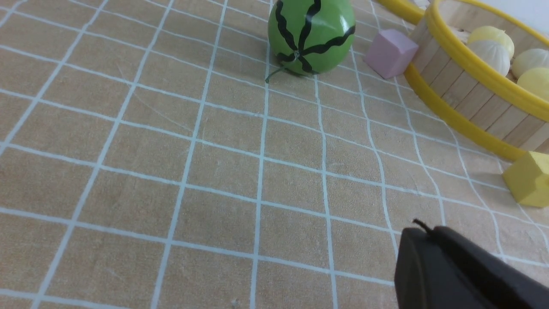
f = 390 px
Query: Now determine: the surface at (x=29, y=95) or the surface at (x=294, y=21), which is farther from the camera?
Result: the surface at (x=294, y=21)
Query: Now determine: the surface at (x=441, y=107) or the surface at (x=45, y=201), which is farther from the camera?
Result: the surface at (x=441, y=107)
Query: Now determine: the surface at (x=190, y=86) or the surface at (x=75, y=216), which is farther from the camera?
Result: the surface at (x=190, y=86)
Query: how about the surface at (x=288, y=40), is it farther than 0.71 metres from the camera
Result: no
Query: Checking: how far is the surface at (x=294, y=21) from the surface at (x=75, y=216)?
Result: around 0.213 metres
